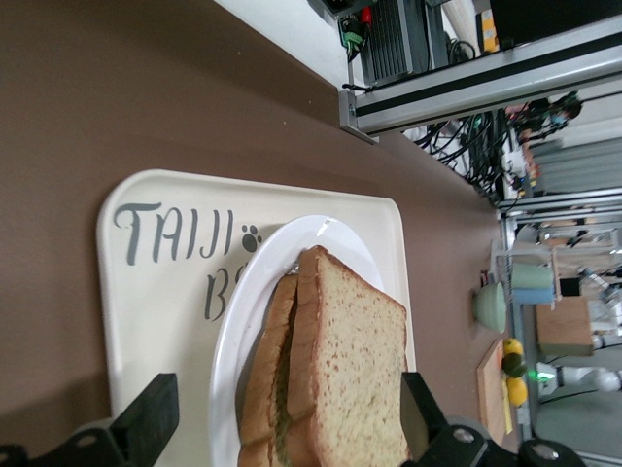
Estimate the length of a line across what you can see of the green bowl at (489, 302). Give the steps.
True size ≈ 10.6 cm
Endpoints: (489, 284), (489, 328)
Size in pixels = 328 - 284 = 44 px
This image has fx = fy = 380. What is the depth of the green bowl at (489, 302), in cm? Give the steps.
Depth = focal length × true size / size in pixels = 380 × 10.6 / 44 = 91.5 cm
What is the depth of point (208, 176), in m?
0.225
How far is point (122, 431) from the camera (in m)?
0.114
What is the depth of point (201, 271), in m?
0.224
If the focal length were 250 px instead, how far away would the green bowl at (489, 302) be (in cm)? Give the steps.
Depth = focal length × true size / size in pixels = 250 × 10.6 / 44 = 60.2 cm
